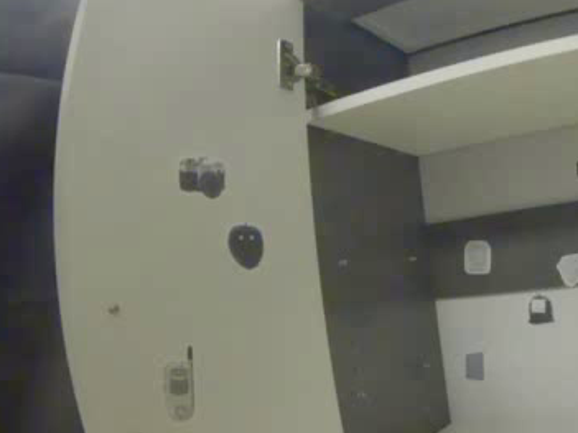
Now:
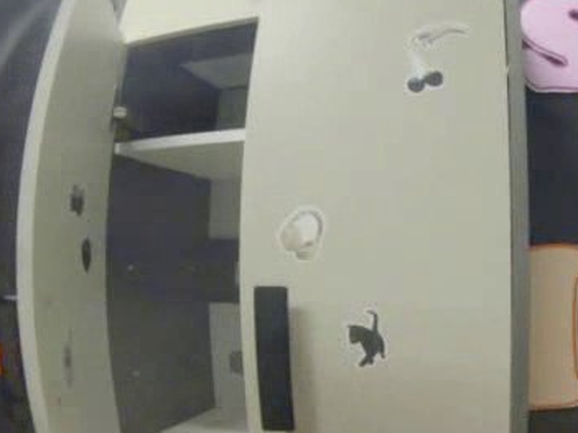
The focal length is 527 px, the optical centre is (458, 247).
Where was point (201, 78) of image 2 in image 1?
[377, 34]
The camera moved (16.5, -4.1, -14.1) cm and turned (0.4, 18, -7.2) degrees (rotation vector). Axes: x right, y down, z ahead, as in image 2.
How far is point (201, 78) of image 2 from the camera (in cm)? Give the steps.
Match in image 1: (377, 34)
Lens distortion: too large to triangulate
Depth by eye ≈ 77.8 cm
